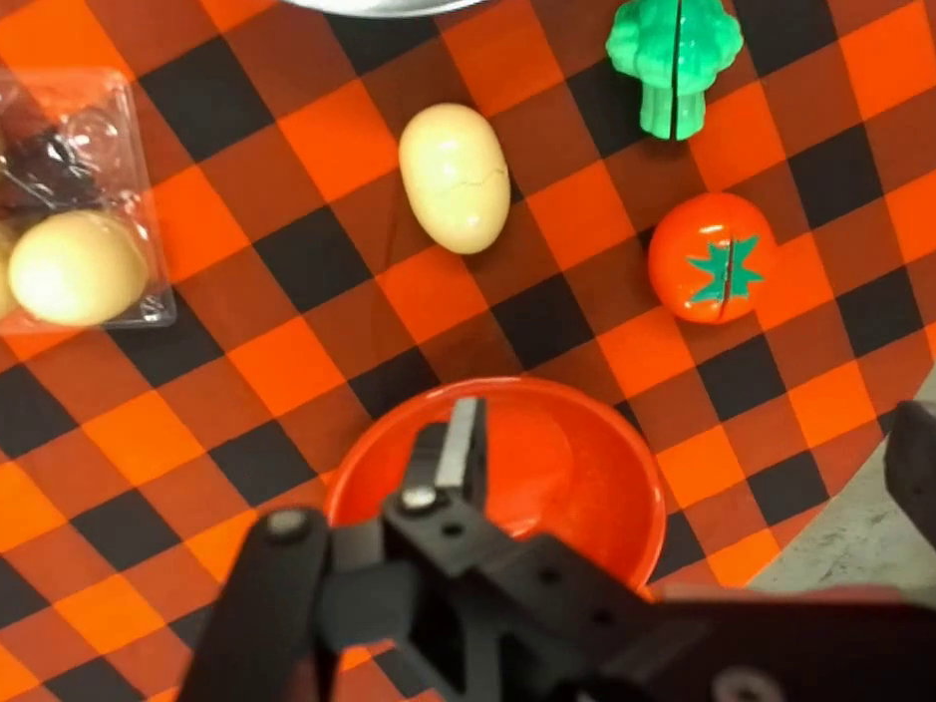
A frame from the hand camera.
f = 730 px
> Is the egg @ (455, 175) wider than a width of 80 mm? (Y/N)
N
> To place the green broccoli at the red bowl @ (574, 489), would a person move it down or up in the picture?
down
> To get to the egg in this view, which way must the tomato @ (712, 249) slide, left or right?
left
